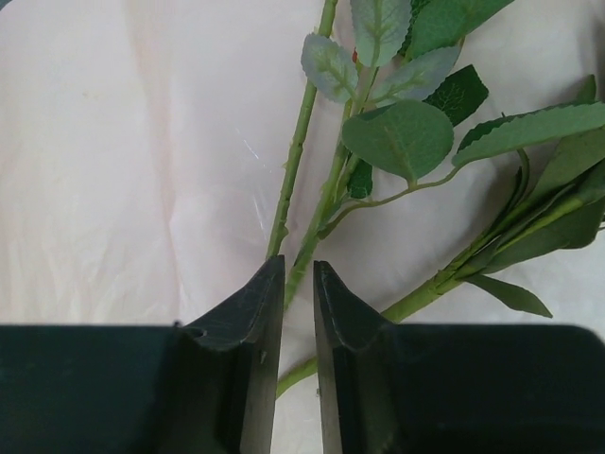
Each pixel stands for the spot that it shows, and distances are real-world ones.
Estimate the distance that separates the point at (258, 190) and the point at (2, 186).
Around 166 mm

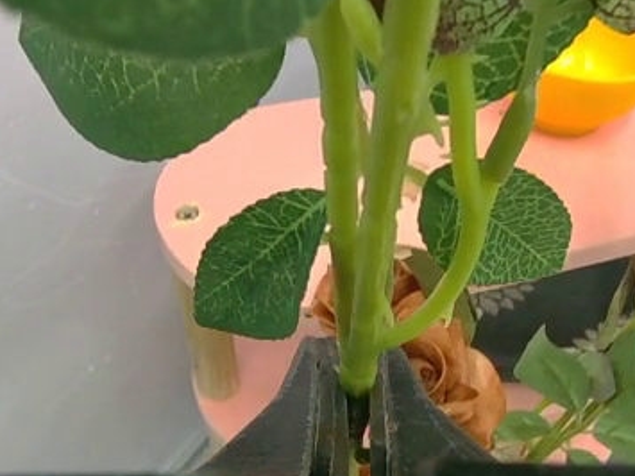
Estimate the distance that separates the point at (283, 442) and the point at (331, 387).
Around 25 mm

